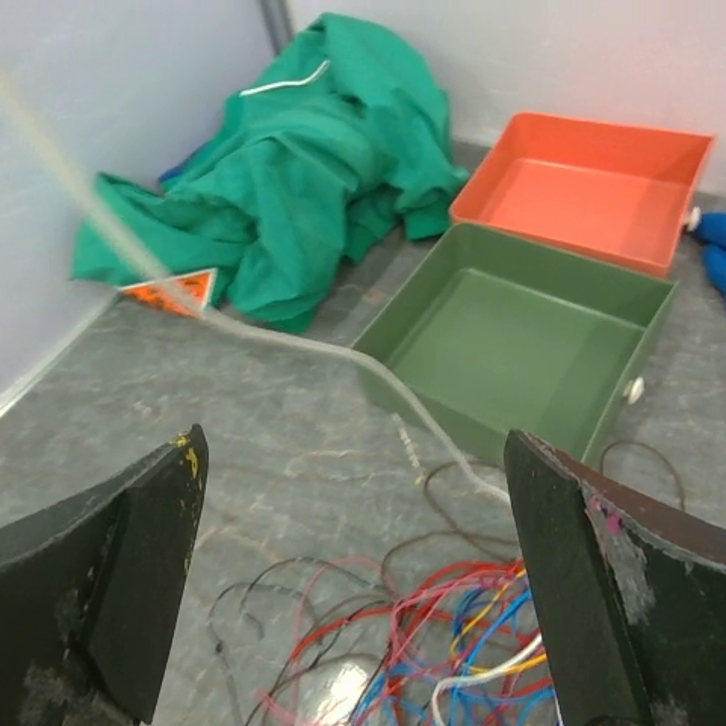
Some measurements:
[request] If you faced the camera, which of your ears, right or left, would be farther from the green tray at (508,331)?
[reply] right
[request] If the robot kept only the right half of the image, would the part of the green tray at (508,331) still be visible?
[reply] yes
